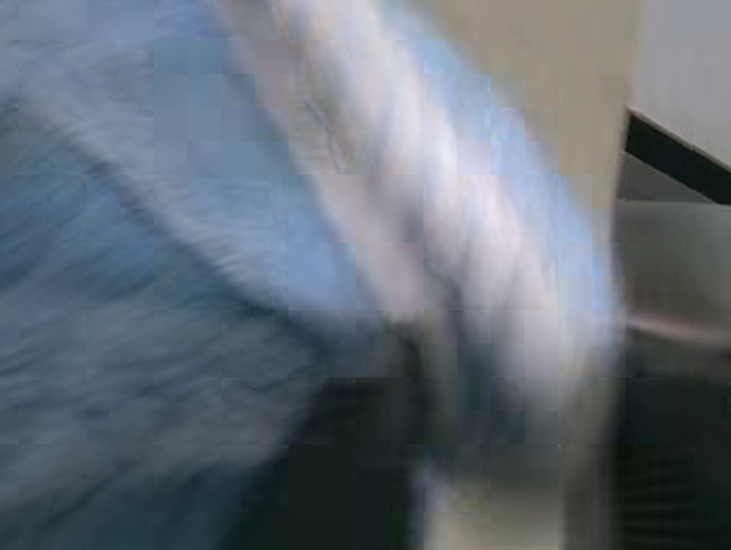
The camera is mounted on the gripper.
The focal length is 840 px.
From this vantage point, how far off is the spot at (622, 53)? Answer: Estimated at 23.2cm.
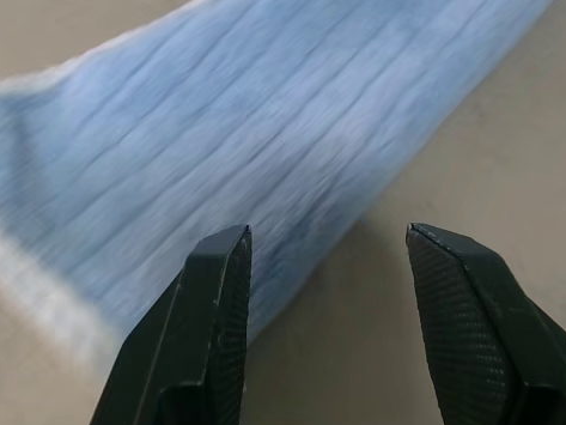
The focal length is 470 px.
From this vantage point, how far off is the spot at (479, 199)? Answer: Estimated at 13.1cm.
